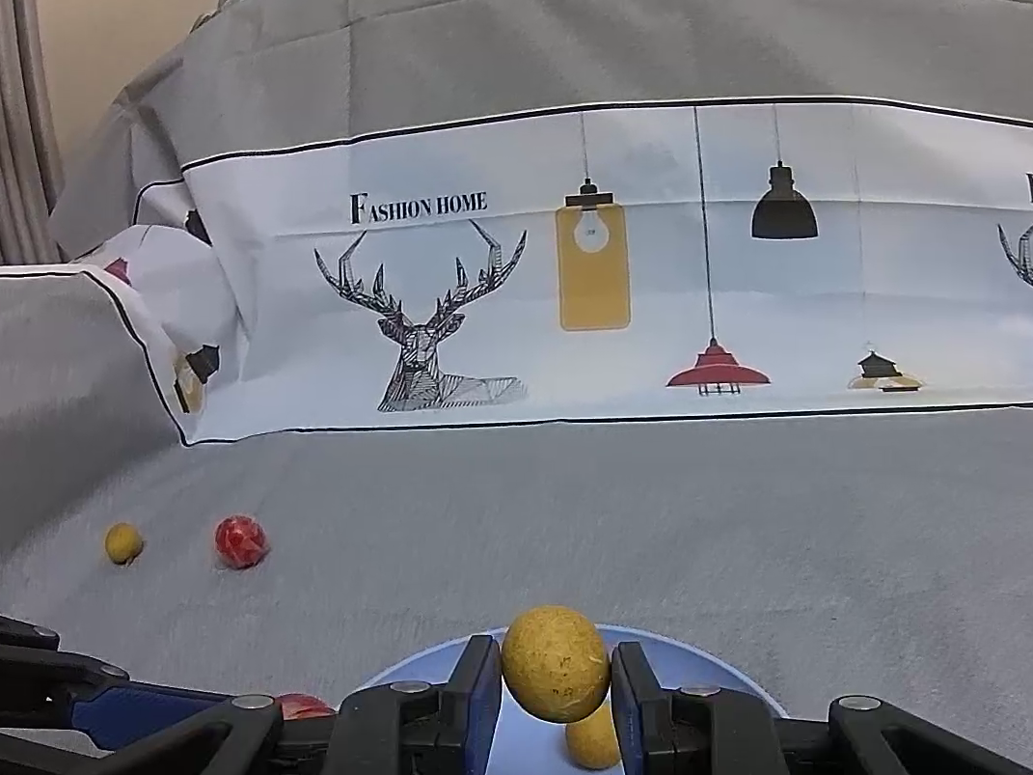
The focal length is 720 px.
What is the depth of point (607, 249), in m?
0.597
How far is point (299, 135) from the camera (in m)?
0.597
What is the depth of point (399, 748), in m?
0.084
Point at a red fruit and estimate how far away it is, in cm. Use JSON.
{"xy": [239, 539], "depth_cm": 39.7}
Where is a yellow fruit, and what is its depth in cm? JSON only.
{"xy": [551, 651], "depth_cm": 13.9}
